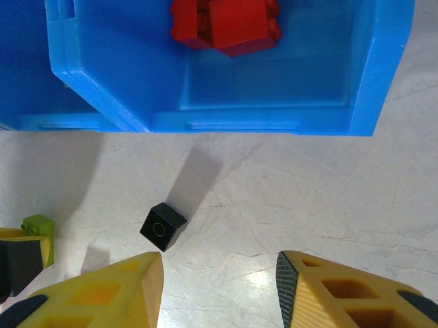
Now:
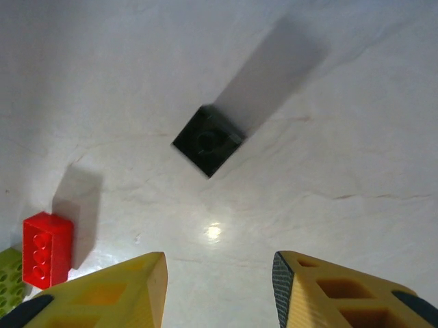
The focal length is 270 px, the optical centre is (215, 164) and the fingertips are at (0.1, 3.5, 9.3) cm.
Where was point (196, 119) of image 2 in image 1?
[150, 216]
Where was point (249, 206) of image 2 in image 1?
[200, 266]
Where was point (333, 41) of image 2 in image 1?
[223, 158]
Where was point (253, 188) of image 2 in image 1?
[200, 253]
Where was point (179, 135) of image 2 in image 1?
[142, 226]
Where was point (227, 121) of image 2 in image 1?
[174, 211]
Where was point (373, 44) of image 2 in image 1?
[246, 158]
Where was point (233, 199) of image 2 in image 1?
[189, 262]
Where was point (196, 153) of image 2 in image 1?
[154, 237]
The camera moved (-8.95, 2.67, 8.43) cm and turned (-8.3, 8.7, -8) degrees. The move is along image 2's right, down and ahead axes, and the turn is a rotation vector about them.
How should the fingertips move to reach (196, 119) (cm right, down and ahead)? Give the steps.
Match in image 1: (150, 216)
Lens distortion: small
Without the rotation = (150, 216) rotated by (8.3, -8.7, 8) degrees = (102, 165)
Parallax in x = 102 - 196 = -94 px
Pixels from centre = 102 - 215 = -113 px
Depth = (focal length * move right - pixels from centre * move ahead) / parallax = (270 * (-8.95) - (-113) * 8.43) / (-94) = (-2416.5 - (-952.59)) / (-94) = -1463.91 / (-94) = 15.6 cm
Right of the camera = (x - centre x) * depth / focal length = (196 - 215) * 15.6 / 270 = -1.1 cm
Down from the camera = (y - centre y) * depth / focal length = (119 - 164) * 15.6 / 270 = -2.6 cm
From the fingertips = (right, down, depth) - fingertips = (-1.1, -2.6, 15.6) - (0.1, 3.5, 9.3) = (-1.2, -6.1, 6.3) cm
Between the fingers? no
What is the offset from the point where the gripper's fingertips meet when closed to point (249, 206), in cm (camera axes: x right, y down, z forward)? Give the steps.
Match in image 1: (200, 266)
Lens distortion: small
Without the rotation = (200, 266) rotated by (8.3, -8.7, 8) degrees = (149, 219)
Parallax in x = 149 - 249 = -100 px
Pixels from centre = 149 - 215 = -66 px
Depth = (focal length * move right - pixels from centre * move ahead) / parallax = (270 * (-8.95) - (-66) * 8.43) / (-100) = (-2416.5 - (-556.38)) / (-100) = -1860.12 / (-100) = 18.6 cm
Right of the camera = (x - centre x) * depth / focal length = (249 - 215) * 18.6 / 270 = 2.3 cm
Down from the camera = (y - centre y) * depth / focal length = (206 - 164) * 18.6 / 270 = 2.9 cm
From the fingertips = (right, down, depth) - fingertips = (2.3, 2.9, 18.6) - (0.1, 3.5, 9.3) = (2.2, -0.6, 9.3) cm
Between the fingers? no
